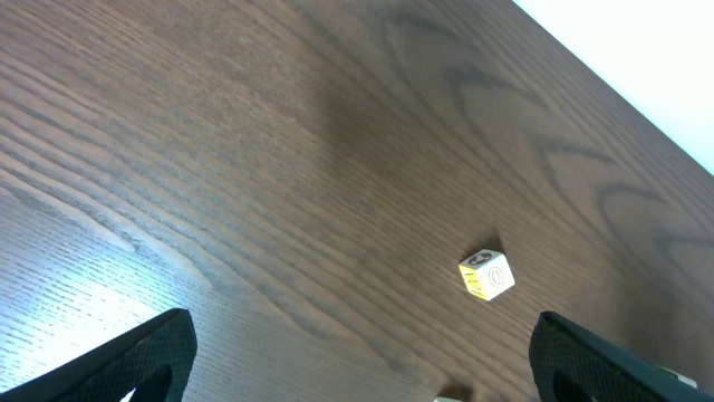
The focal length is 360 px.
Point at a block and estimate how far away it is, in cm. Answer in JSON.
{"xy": [484, 268], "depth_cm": 30.4}
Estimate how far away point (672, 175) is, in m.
0.41
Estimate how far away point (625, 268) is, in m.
0.39
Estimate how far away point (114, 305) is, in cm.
25.3
